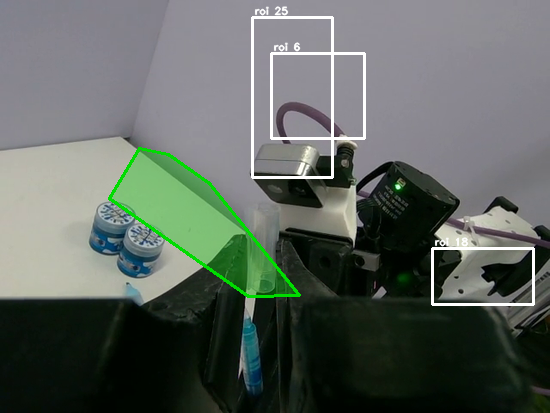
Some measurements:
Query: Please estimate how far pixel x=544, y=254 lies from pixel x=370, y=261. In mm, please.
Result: ~368 mm
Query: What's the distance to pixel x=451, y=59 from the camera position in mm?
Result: ~591 mm
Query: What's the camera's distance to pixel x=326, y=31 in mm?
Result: ~663 mm
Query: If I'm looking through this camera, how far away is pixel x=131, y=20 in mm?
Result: ~730 mm
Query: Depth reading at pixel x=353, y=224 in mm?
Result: ~220 mm
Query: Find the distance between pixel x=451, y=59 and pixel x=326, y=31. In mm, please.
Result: ~238 mm
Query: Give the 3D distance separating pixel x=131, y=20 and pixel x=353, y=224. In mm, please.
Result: ~757 mm
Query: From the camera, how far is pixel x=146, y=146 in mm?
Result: ~942 mm
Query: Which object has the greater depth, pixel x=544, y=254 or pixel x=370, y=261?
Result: pixel x=544, y=254
